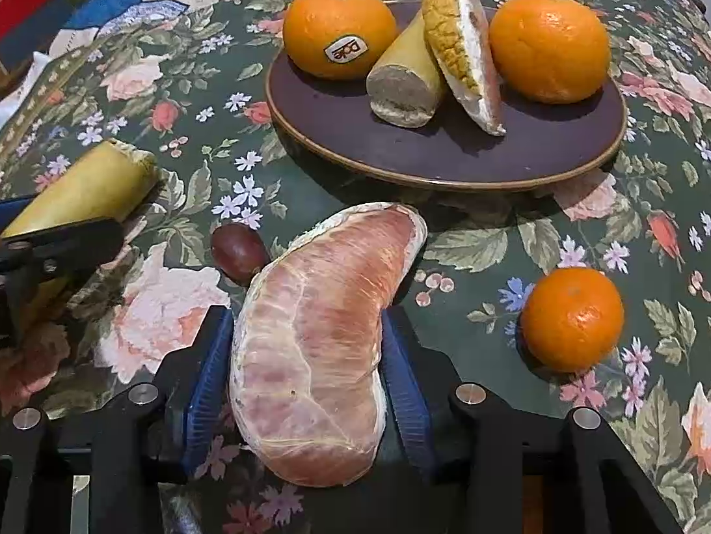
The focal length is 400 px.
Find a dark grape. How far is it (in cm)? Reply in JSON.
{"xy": [238, 248], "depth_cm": 14.6}
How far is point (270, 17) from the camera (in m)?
0.283
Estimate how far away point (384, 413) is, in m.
0.097
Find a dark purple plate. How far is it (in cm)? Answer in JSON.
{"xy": [445, 150], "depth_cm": 16.6}
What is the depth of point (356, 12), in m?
0.181
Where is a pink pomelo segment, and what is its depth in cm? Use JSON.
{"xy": [315, 342], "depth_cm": 9.8}
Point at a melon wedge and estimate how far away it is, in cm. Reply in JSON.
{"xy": [464, 49], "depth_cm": 13.8}
